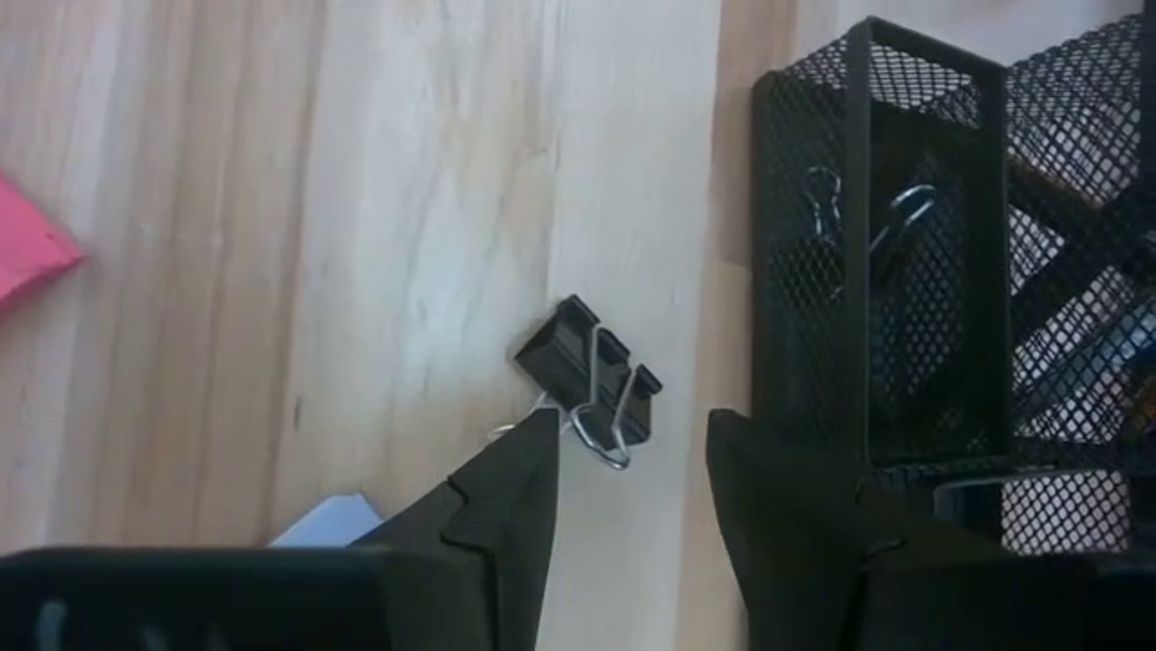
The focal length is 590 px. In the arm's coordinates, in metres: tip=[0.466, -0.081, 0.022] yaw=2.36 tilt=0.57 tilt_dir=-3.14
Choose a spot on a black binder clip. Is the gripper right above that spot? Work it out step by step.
Black binder clip: at (575, 358)
Spot straight below the gripper: (582, 414)
Gap right in the image ≈ -0.003 m
Gap up in the image ≈ 0.013 m
Image right, in the arm's axes = (cos(yaw), sin(yaw)) = (cos(2.36), sin(2.36)) = (-0.710, 0.704)
Image up, in the arm's axes = (-sin(yaw), cos(yaw)) = (-0.704, -0.710)
Move = gap right × image right + gap up × image up = -0.003 × (-0.710, 0.704) + 0.013 × (-0.704, -0.710) = (-0.007, -0.011) m
New position = tip + move = (0.466, -0.081) + (-0.007, -0.011) = (0.459, -0.092) m
Distance to move = √((-0.007)² + (-0.011)²) = 0.013 m
Lined up (within 0.02 m)? 0.013 < 0.02, so yes
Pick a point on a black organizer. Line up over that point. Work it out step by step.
Black organizer: at (958, 317)
Spot straight below the gripper: (582, 414)
Gap right in the image ≈ 0.105 m
Gap up in the image ≈ 0.024 m
Image right, in the arm's axes = (cos(yaw), sin(yaw)) = (cos(2.36), sin(2.36)) = (-0.710, 0.704)
Image up, in the arm's axes = (-sin(yaw), cos(yaw)) = (-0.704, -0.710)
Move = gap right × image right + gap up × image up = 0.105 × (-0.710, 0.704) + 0.024 × (-0.704, -0.710) = (-0.091, 0.057) m
New position = tip + move = (0.466, -0.081) + (-0.091, 0.057) = (0.375, -0.024) m
Distance to move = √((-0.091)² + 0.057²) = 0.107 m
Already lined up (within 0.02 m)? 0.107 ≥ 0.02, so no
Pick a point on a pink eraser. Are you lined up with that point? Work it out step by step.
Pink eraser: at (38, 250)
Spot straight below the gripper: (582, 414)
Gap right in the image ≈ -0.097 m
Gap up in the image ≈ 0.031 m
Image right, in the arm's axes = (cos(yaw), sin(yaw)) = (cos(2.36), sin(2.36)) = (-0.710, 0.704)
Image up, in the arm's axes = (-sin(yaw), cos(yaw)) = (-0.704, -0.710)
Move = gap right × image right + gap up × image up = -0.097 × (-0.710, 0.704) + 0.031 × (-0.704, -0.710) = (0.047, -0.090) m
New position = tip + move = (0.466, -0.081) + (0.047, -0.090) = (0.513, -0.171) m
Distance to move = √(0.047² + (-0.090)²) = 0.102 m
Lined up (within 0.02 m)? 0.102 ≥ 0.02, so no
